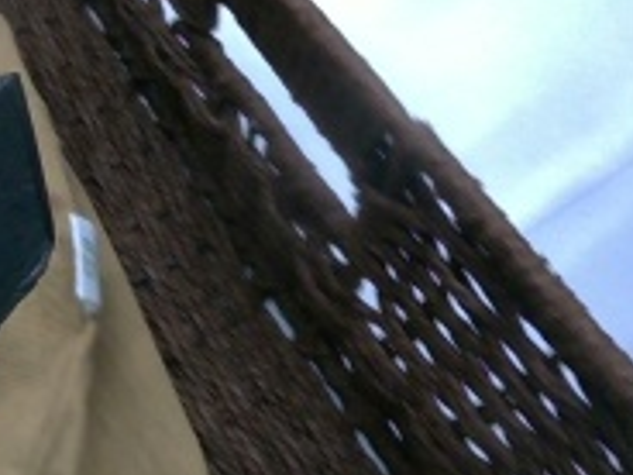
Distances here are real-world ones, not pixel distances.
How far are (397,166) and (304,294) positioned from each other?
80 mm

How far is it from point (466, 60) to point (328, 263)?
0.164m

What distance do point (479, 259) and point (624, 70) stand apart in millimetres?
236

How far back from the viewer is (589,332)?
14.3 cm

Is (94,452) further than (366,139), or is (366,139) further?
(94,452)

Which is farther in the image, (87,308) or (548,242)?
(548,242)

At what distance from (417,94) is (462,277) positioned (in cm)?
16.4

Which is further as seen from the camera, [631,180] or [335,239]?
[631,180]

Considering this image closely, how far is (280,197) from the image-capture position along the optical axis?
22.2cm

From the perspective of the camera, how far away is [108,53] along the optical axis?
298 mm

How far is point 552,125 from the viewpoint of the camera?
32.3cm

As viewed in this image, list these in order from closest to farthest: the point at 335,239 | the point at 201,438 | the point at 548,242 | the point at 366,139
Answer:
the point at 366,139 < the point at 335,239 < the point at 201,438 < the point at 548,242

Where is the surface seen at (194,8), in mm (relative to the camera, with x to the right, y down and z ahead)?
(-37, -70, 225)

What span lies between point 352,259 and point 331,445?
0.220 feet

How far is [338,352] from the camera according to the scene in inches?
9.79

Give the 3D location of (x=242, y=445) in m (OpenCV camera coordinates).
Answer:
(-0.022, 0.063, 0.235)

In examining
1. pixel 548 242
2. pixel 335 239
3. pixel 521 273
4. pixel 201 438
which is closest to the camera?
pixel 521 273

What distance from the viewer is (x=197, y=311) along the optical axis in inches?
9.92

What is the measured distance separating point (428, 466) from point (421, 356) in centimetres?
4.6

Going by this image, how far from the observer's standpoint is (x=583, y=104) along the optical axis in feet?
1.091

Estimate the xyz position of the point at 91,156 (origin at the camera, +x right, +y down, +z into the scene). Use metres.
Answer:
(-0.081, -0.030, 0.274)

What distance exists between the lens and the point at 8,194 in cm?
8.2

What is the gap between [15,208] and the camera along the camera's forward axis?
0.083 metres
